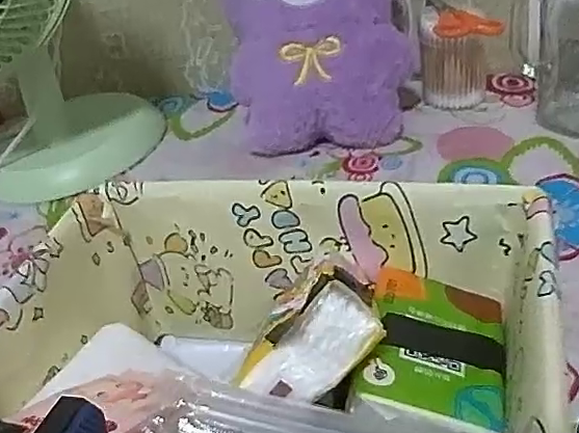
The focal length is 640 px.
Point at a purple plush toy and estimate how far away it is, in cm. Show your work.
Position in the image: (319, 65)
Edge pixels: (229, 23), (390, 9)
Apparent span = sqrt((390 - 229)**2 + (23 - 9)**2) = 162 px
Actual span ~ 12.2 cm
Depth = focal length * actual span / apparent span = 640 * 12.2 / 162 = 48.2 cm
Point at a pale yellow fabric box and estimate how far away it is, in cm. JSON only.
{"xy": [191, 258], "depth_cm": 27.1}
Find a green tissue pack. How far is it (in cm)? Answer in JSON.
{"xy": [440, 361], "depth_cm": 21.2}
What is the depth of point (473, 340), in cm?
22.6
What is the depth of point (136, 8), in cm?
55.8
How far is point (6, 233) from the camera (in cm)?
43.4
